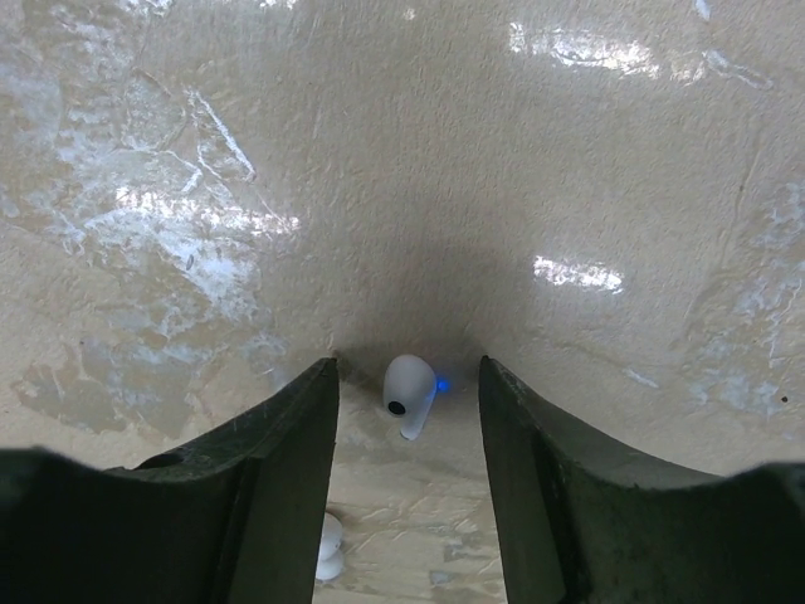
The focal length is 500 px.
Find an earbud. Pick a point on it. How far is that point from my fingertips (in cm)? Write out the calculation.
Where the fingertips would meet: pixel (407, 369), depth ≈ 14.9 cm
Earbud: pixel (409, 384), depth ≈ 14.8 cm
Forward = object depth − fingertip depth = 14.8 − 14.9 = -0.1 cm
Right of the fingertips ≈ 0.0 cm
Down from the fingertips ≈ 0.4 cm
Distance = √(forward² + right² + down²) = √((-0.1)² + 0.0² + 0.4²) = 0.4 cm
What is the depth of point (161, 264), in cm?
14.1
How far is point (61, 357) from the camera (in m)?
0.16
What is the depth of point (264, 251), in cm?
13.8
